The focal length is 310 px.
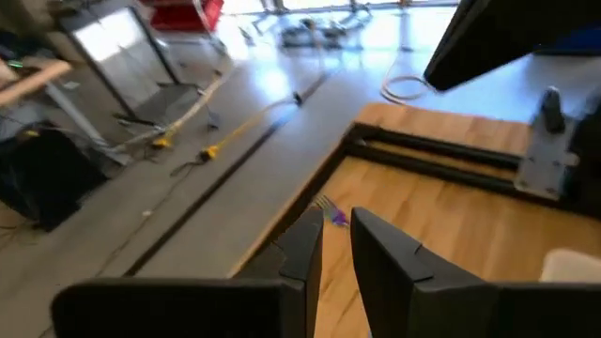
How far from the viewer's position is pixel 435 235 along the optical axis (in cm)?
43.1

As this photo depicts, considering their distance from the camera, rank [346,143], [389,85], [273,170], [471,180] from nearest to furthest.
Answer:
1. [471,180]
2. [346,143]
3. [273,170]
4. [389,85]

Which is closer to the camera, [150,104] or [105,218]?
[105,218]

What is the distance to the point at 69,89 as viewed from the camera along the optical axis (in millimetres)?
2241

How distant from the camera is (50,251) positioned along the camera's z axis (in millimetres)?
1746

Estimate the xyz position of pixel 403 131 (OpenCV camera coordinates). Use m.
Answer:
(0.196, -0.078, 0.592)

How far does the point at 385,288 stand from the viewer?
0.063 metres

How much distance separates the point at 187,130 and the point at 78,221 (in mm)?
955

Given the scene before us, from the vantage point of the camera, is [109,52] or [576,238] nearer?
[576,238]

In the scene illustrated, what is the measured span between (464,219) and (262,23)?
3.730 meters

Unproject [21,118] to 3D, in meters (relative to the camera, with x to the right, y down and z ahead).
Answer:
(-1.773, -0.334, 1.891)

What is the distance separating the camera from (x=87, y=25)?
194.6 cm

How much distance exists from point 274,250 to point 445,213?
440mm

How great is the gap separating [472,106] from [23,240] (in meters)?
2.830

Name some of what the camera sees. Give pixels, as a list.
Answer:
- tines (327,204)

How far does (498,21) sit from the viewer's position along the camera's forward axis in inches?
4.71

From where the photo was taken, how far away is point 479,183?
462mm

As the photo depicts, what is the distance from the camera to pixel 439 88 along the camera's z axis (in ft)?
0.479
